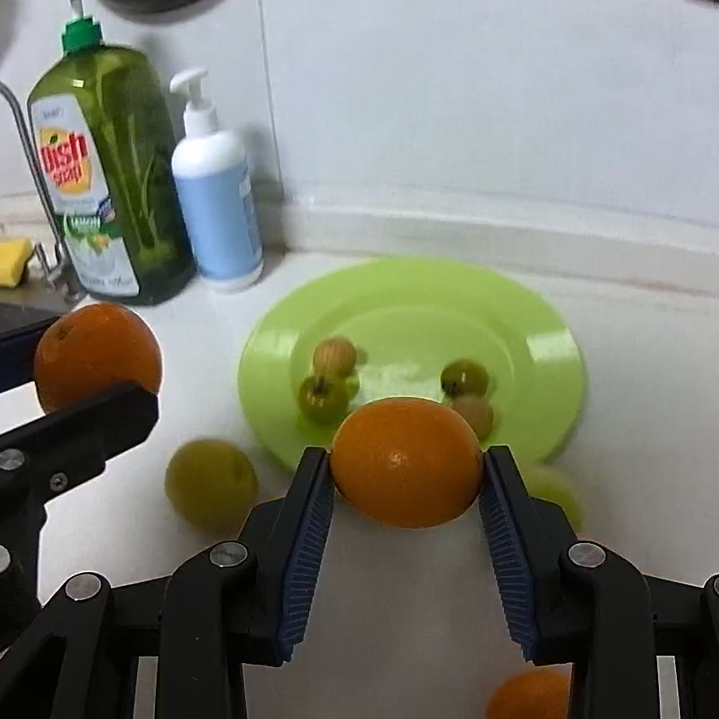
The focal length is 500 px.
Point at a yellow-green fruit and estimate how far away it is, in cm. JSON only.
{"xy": [210, 484], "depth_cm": 21.7}
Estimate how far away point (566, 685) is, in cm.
14.7
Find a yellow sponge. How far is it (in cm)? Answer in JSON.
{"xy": [2, 263], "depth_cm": 46.1}
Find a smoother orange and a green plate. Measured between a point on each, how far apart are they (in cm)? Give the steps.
Smoother orange: at (407, 463), depth ≈ 10.5 cm
Green plate: at (529, 336), depth ≈ 33.6 cm
Offset across the image ≈ 8.7 cm
Depth offset = 33.6 - 10.5 = 23.1 cm
Distance = sqrt(offset across the image^2 + depth offset^2) = sqrt(8.7^2 + 23.1^2) = 24.7 cm
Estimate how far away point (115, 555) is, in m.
0.221
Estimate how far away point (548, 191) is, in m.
0.392
